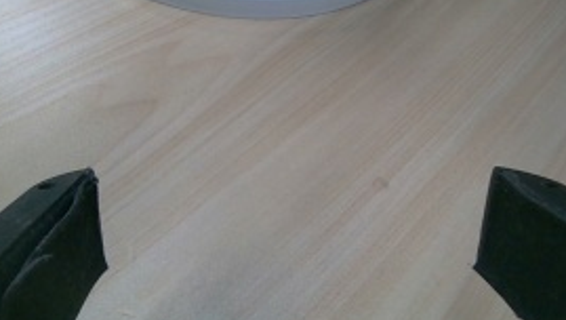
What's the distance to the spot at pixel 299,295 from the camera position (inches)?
5.7in
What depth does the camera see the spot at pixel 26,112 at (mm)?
168mm
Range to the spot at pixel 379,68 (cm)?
21.5cm
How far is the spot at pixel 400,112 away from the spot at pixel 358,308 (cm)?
9.0cm
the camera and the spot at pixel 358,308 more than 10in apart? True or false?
false
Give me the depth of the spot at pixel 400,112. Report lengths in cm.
20.0cm
